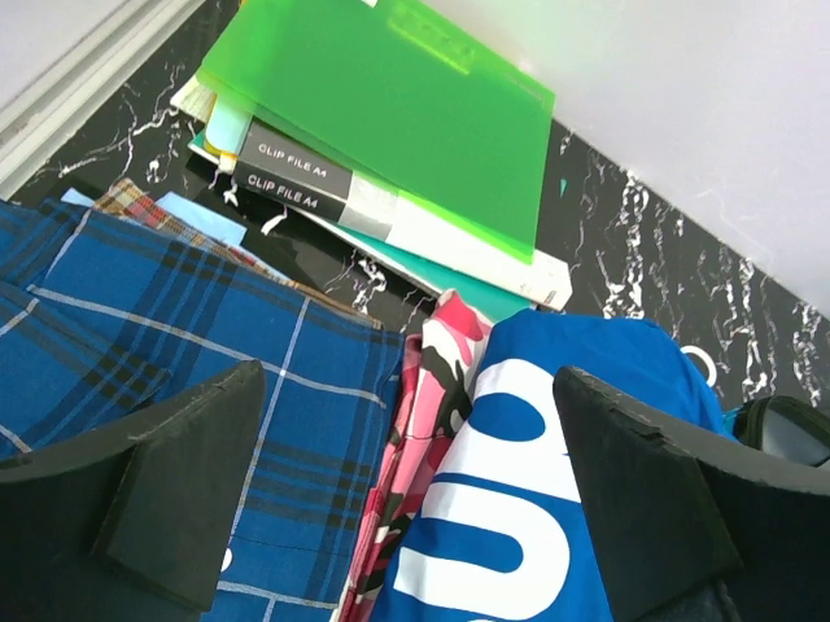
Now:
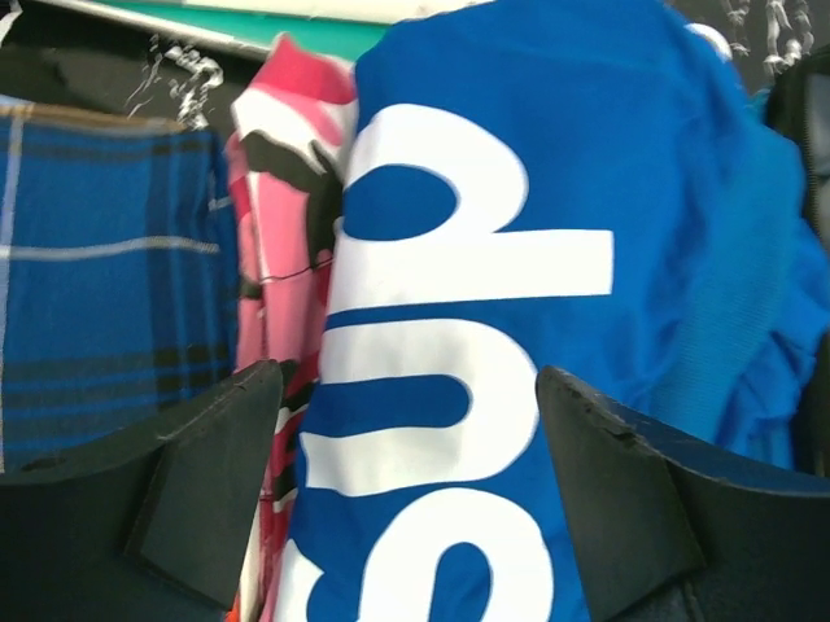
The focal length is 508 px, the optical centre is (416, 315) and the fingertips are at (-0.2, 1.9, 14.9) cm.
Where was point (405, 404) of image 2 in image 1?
[478, 547]
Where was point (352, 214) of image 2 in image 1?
[477, 414]
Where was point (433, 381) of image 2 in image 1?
[501, 538]
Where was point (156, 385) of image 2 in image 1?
[337, 482]
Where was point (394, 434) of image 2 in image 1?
[466, 567]
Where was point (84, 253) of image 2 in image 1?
[324, 388]
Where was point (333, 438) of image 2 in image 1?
[423, 555]
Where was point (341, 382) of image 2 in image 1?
[438, 518]
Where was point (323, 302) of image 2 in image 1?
[433, 463]
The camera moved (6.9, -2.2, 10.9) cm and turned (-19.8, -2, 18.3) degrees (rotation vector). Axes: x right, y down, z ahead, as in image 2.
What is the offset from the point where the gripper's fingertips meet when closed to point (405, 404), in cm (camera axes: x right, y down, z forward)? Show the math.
Same point in image 1: (478, 547)
Lens distortion: small
Without the rotation = (478, 547) rotated by (19.8, 2, -18.3) degrees = (528, 330)
Parallax in x = 528 - 405 = 123 px
Pixels from centre = 528 - 416 = 112 px
Depth = (focal length * move right - pixels from centre * move ahead) / parallax = (508 * 6.9 - 112 * 10.9) / 123 = (3505.2 - 1220.8) / 123 = 2284.4 / 123 = 18.6 cm
Right of the camera = (x - centre x) * depth / focal length = (405 - 416) * 18.6 / 508 = -0.4 cm
Down from the camera = (y - centre y) * depth / focal length = (404 - 315) * 18.6 / 508 = 3.3 cm
From the fingertips = (right, down, depth) - fingertips = (-0.4, 3.3, 18.6) - (-0.2, 1.9, 14.9) = (-0.2, 1.4, 3.7) cm
Between the fingers? no
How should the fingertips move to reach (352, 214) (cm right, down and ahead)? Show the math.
Same point in image 1: (477, 414)
Lens distortion: small
Without the rotation = (477, 414) rotated by (19.8, 2, -18.3) degrees = (495, 212)
Parallax in x = 495 - 352 = 143 px
Pixels from centre = 495 - 416 = 79 px
Depth = (focal length * move right - pixels from centre * move ahead) / parallax = (508 * 6.9 - 79 * 10.9) / 143 = (3505.2 - 861.1) / 143 = 2644.1 / 143 = 18.5 cm
Right of the camera = (x - centre x) * depth / focal length = (352 - 416) * 18.5 / 508 = -2.3 cm
Down from the camera = (y - centre y) * depth / focal length = (214 - 315) * 18.5 / 508 = -3.7 cm
From the fingertips = (right, down, depth) - fingertips = (-2.3, -3.7, 18.5) - (-0.2, 1.9, 14.9) = (-2.1, -5.6, 3.6) cm
Between the fingers? no
